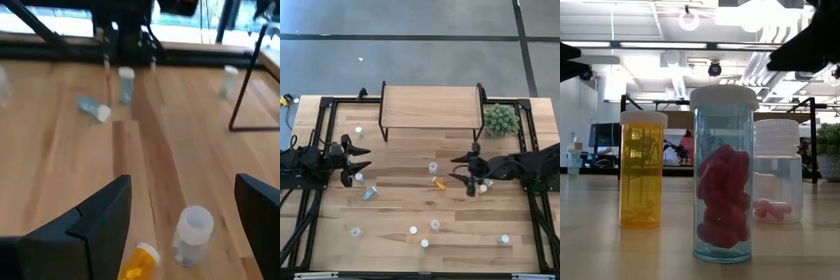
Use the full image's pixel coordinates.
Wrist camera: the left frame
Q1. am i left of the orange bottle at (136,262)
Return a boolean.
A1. False

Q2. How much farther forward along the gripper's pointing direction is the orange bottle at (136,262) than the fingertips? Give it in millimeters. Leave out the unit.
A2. 89

